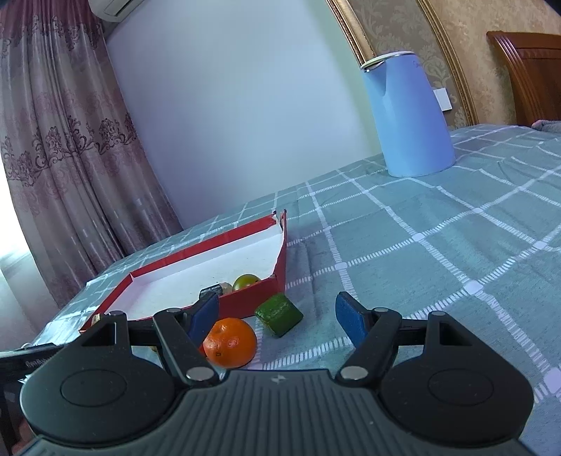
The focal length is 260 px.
Between the light blue kettle located at (408, 116) and the orange located at (230, 342), how far is it? Answer in inches. Round it.
17 inches

Camera-to-light blue kettle located at (408, 116) range? Answer in inches. Round it.
15 inches

Find out if the orange located at (230, 342) is farther than 10 inches from the camera
no

